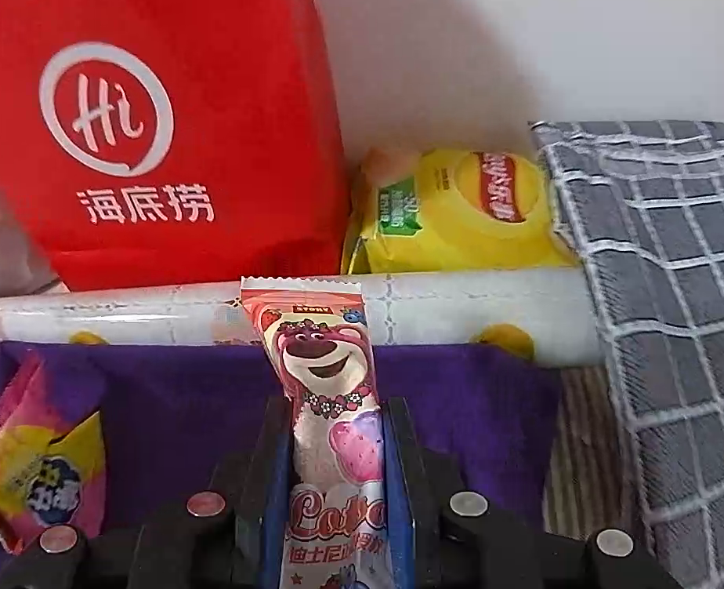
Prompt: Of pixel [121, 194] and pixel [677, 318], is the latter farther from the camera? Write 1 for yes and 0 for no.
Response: 0

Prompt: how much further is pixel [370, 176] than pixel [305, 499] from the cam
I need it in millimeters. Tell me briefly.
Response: My estimate is 230 mm.

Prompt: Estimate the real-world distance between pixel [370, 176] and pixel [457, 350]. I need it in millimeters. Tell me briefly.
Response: I get 144 mm.

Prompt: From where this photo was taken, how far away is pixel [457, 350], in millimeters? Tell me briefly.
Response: It's about 247 mm away.

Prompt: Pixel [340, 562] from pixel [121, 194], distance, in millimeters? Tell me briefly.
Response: Roughly 247 mm.

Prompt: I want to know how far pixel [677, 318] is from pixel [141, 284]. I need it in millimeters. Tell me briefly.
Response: I get 341 mm.

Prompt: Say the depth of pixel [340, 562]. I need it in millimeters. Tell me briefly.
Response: About 92 mm.

